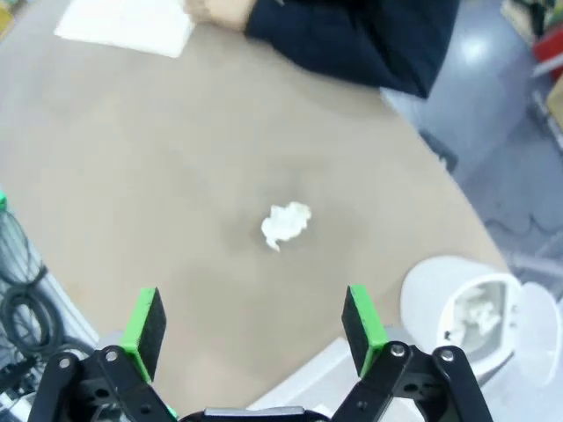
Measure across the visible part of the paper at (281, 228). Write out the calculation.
Physical size ≈ 7.1 cm
Edge pixels: (271, 247), (297, 202)
Apparent size = √((297 - 271)² + (247 - 202)²) = 52 px
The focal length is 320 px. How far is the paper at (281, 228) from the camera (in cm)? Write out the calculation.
Depth = focal length × physical size / apparent size = 320 × 7.1 / 52 = 43.7 cm
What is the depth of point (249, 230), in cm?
44.1
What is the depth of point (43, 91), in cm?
43.2
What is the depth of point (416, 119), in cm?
129.9
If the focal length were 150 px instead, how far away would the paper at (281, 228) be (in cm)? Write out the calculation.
Depth = focal length × physical size / apparent size = 150 × 7.1 / 52 = 20.5 cm
